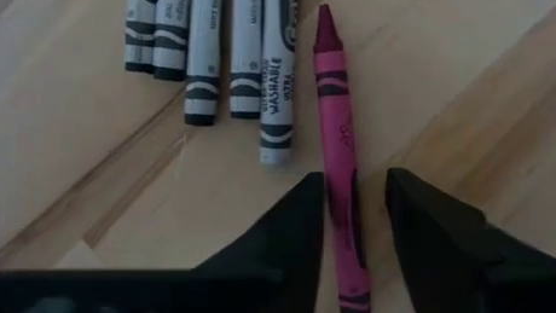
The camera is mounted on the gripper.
| in-plane offset from the tool axis to the magenta crayon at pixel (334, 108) | left 0.8 cm; up 2.4 cm |
